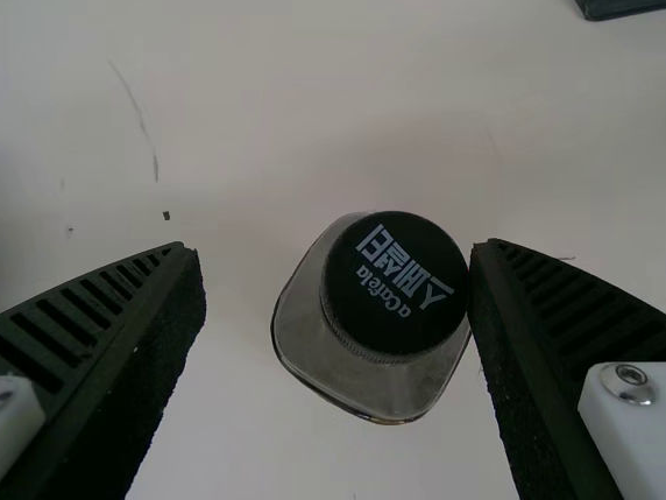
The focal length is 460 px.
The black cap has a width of 0.037 meters.
